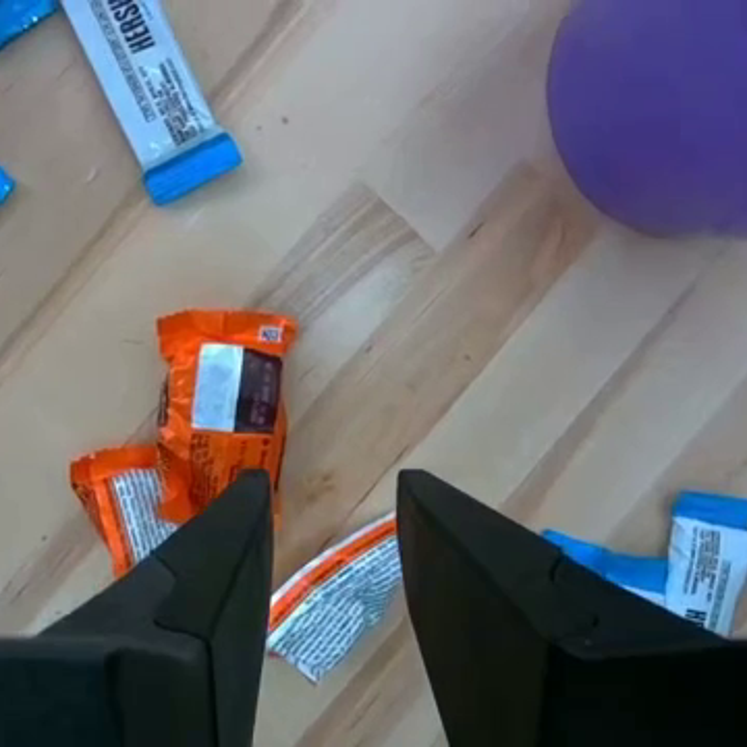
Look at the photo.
1. If the jaws kept going straight ahead, would they pass within 4.9 centimetres of the orange wrapper at (220, 345)?
yes
2. Along the approach axis only, how far from the fingertips to the orange wrapper at (220, 345) in centimeters?
12.3 centimetres
3. Am I to the right of the purple cup, meaning I should slide left?
no
